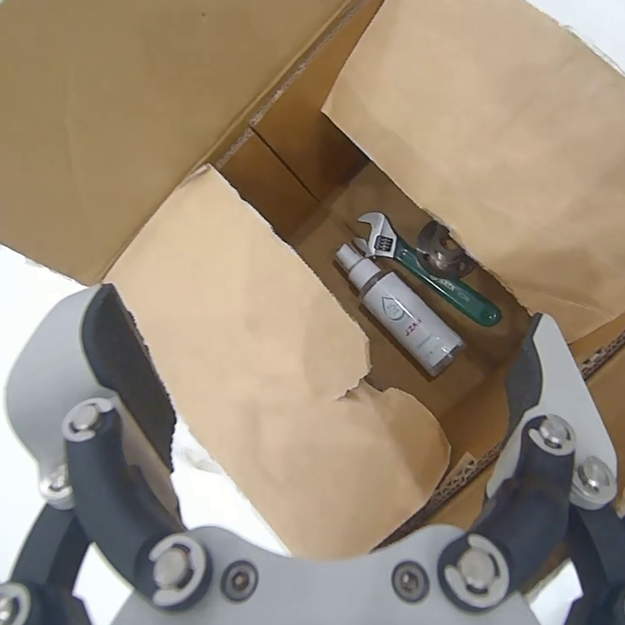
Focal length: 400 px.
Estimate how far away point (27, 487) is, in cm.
46.6
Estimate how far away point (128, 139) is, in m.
0.236
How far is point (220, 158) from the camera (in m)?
0.271
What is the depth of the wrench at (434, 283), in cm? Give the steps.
Physical size ≈ 13.6 cm
Opposite edges: (370, 231), (488, 327)
Apparent size = √((488 − 370)² + (327 − 231)²) = 152 px
Distance = focal length × physical size ÷ apparent size = 400 × 13.6 ÷ 152 = 35.8 cm
